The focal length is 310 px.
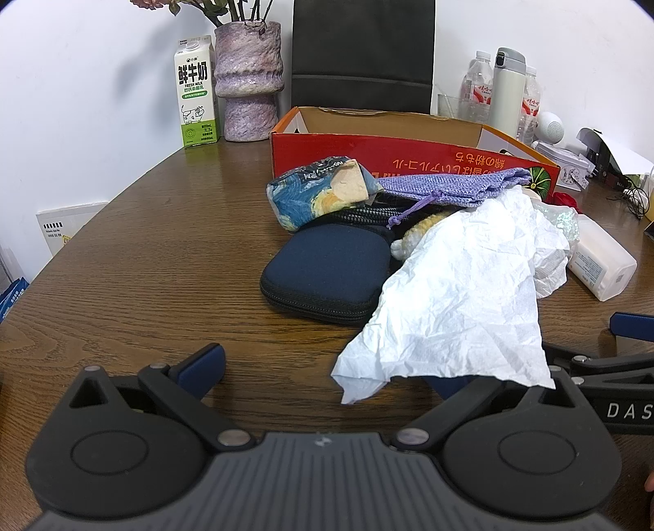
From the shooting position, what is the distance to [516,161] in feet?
0.835

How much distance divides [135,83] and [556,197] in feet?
2.701

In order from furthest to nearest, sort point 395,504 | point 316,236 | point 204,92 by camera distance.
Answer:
point 204,92
point 316,236
point 395,504

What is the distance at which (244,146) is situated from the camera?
0.479m

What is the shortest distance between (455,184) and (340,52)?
40.1 cm

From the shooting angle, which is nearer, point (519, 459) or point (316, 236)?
point (519, 459)

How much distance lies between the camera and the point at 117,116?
55.1cm

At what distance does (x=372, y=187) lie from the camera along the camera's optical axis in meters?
0.191

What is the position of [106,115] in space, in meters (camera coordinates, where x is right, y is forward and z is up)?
(-0.554, 0.544, 0.395)

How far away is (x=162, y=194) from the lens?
0.329m

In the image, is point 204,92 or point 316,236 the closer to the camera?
point 316,236

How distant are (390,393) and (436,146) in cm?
22.2

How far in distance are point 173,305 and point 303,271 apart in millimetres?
92

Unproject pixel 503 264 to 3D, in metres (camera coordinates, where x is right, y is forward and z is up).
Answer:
(0.081, 0.121, 0.003)

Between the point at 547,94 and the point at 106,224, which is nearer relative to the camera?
the point at 106,224

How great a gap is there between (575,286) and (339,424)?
229 millimetres

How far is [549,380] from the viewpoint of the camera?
7.2 cm

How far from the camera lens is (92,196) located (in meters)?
0.680

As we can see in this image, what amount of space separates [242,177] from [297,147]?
5.11 inches

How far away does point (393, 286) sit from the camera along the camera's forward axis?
12.7 centimetres

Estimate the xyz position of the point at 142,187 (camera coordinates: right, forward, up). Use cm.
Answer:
(-25.2, 35.5, 11.6)

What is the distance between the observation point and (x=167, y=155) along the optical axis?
24.48 inches

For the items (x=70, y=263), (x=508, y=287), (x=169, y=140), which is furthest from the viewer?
(x=169, y=140)
